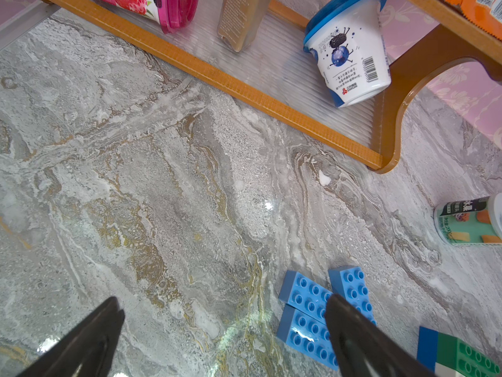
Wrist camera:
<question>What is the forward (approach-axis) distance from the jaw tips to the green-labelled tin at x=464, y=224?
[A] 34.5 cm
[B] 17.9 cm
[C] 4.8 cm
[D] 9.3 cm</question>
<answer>[B] 17.9 cm</answer>
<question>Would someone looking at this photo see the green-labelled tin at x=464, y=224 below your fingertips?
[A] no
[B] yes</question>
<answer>[A] no</answer>
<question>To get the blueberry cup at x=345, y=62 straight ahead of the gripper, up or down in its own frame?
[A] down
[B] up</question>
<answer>[B] up</answer>
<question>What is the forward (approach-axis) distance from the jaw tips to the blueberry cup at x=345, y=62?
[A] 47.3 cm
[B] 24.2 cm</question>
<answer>[B] 24.2 cm</answer>
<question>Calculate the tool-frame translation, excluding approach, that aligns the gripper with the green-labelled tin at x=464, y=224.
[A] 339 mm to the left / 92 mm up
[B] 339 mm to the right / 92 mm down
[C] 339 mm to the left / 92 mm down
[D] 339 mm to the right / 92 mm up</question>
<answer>[B] 339 mm to the right / 92 mm down</answer>
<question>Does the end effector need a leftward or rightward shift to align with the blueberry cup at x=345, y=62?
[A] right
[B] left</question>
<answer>[A] right</answer>
